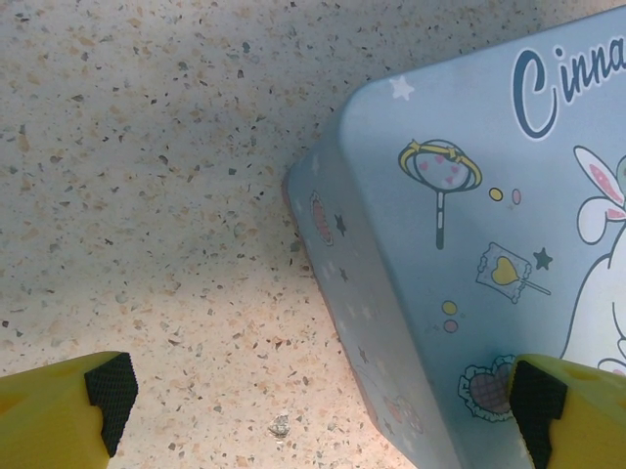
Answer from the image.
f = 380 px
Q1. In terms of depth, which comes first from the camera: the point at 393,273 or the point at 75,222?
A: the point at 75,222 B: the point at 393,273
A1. B

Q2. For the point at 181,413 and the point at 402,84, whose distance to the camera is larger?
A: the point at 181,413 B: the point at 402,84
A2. A

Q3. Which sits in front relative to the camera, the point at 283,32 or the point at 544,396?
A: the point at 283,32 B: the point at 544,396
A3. B

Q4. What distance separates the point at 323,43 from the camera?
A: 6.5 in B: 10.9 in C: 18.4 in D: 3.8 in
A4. A

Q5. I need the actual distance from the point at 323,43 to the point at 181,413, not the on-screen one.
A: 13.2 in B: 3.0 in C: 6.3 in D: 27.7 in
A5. C

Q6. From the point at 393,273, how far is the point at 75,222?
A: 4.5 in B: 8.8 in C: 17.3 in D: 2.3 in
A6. A

